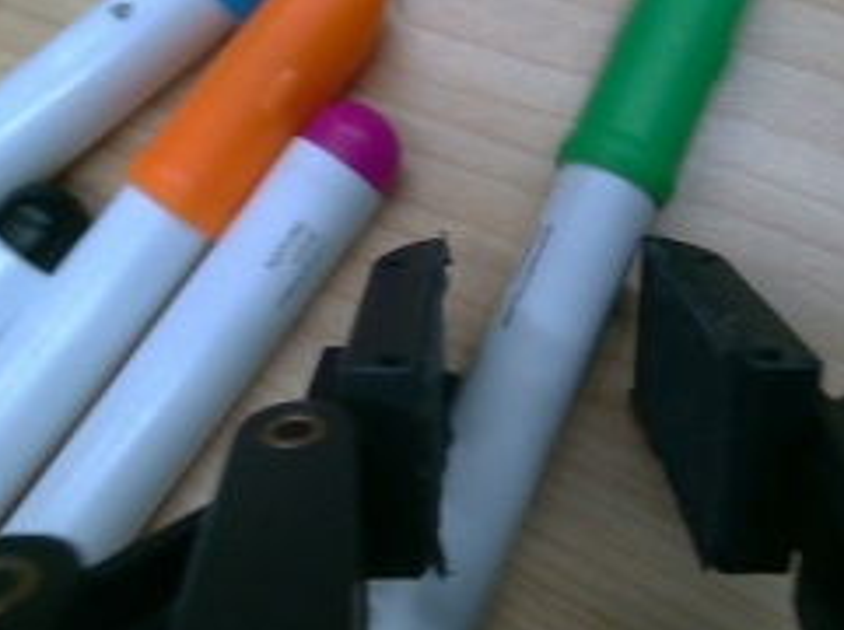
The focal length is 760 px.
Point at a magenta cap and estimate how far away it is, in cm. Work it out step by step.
Location: (351, 145)
Endpoints: (323, 113), (397, 166)
Apparent span = √((397 - 323)² + (166 - 113)²) = 91 px
True span ≈ 1.3 cm
Depth = focal length · true span / apparent span = 760 · 1.3 / 91 = 10.9 cm
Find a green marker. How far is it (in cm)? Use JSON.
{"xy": [597, 201], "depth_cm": 10.7}
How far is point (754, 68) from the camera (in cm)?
11.9
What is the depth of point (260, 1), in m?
0.115
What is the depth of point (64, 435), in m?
0.104
